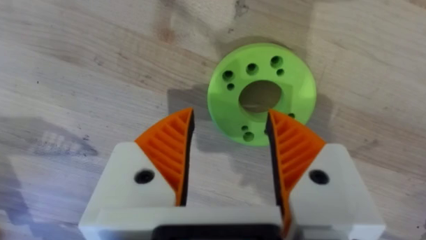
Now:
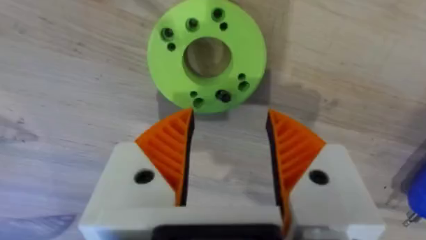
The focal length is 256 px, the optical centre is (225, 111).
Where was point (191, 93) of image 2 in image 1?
[243, 127]
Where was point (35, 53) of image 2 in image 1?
[107, 82]
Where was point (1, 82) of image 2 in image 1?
[75, 104]
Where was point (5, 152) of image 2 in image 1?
[68, 163]
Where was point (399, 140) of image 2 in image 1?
out of view
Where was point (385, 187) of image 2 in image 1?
[417, 227]
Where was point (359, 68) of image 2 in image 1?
[402, 113]
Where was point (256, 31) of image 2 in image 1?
[309, 78]
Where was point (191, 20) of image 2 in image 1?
[250, 65]
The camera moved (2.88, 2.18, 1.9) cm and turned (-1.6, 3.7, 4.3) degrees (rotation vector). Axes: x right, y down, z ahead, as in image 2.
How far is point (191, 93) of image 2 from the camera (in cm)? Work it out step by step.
In image 1: (243, 127)
Lens distortion: small
Corrected for the turn = (243, 127) rotated by (1.6, -3.7, -4.3) degrees = (227, 119)
Disparity in x = 227 - 191 = 36 px
Pixels from centre = 227 - 225 = 2 px
Depth = (focal length * move right - pixels from centre * move ahead) / disparity = (256 * 2.88 - 2 * 1.9) / 36 = (737.28 - 3.8) / 36 = 733.48 / 36 = 20.4 cm
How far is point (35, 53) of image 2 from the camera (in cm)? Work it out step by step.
In image 1: (107, 82)
Lens distortion: small
Corrected for the turn = (107, 82) rotated by (1.6, -3.7, -4.3) degrees = (84, 84)
Disparity in x = 84 - 35 = 49 px
Pixels from centre = 84 - 225 = -141 px
Depth = (focal length * move right - pixels from centre * move ahead) / disparity = (256 * 2.88 - (-141) * 1.9) / 49 = (737.28 - (-267.9)) / 49 = 1005.18 / 49 = 20.5 cm
